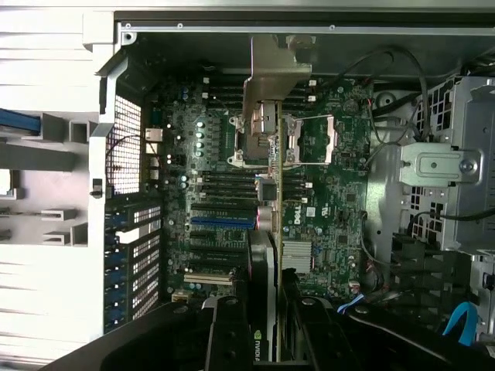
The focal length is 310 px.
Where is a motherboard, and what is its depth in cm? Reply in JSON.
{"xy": [289, 181], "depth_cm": 42.5}
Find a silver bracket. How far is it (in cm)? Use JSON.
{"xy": [428, 164], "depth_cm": 33.4}
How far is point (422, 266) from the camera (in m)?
0.346
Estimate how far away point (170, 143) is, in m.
0.437
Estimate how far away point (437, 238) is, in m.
0.351
